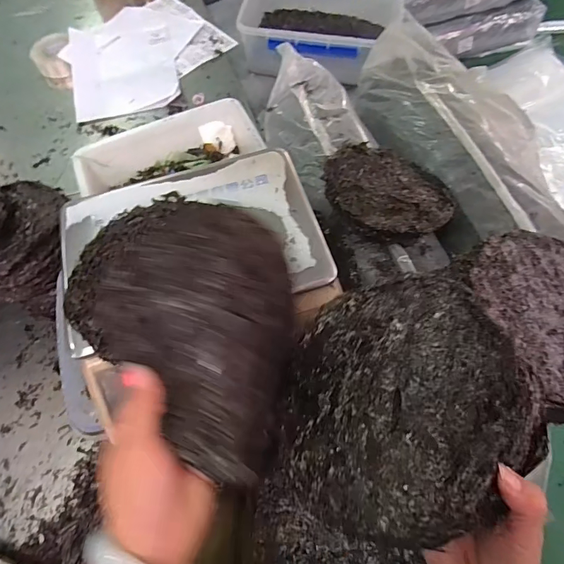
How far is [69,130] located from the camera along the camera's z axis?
0.988m

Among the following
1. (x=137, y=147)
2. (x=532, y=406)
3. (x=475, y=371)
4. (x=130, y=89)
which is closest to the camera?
(x=532, y=406)

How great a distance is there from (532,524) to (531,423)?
6.3 cm

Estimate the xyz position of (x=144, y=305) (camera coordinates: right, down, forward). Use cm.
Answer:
(-10.1, 1.7, 29.3)

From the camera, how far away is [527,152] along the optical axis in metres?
1.172

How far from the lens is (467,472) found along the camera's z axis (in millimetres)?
263

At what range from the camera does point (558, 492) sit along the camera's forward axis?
1.205m

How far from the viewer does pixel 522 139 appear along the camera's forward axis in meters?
1.156

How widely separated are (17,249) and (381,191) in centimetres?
58.8

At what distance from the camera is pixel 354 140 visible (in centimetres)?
71.0

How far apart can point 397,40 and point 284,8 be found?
0.577 meters

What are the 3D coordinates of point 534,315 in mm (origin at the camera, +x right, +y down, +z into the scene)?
(267, 35, 426)

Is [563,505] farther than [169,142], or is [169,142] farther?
[563,505]

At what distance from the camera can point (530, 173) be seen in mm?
1196

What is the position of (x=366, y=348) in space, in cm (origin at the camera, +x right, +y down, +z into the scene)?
(7.4, 5.8, 35.2)

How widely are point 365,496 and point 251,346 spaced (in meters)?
0.135

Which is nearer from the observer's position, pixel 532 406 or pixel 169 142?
pixel 532 406

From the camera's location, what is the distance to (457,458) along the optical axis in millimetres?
272

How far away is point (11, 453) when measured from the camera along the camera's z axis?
0.667m

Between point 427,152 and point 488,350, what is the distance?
0.523m

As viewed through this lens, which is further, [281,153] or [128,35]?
[128,35]

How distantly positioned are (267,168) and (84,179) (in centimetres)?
44.1

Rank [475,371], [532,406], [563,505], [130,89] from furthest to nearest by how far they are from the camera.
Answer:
[563,505] → [130,89] → [475,371] → [532,406]
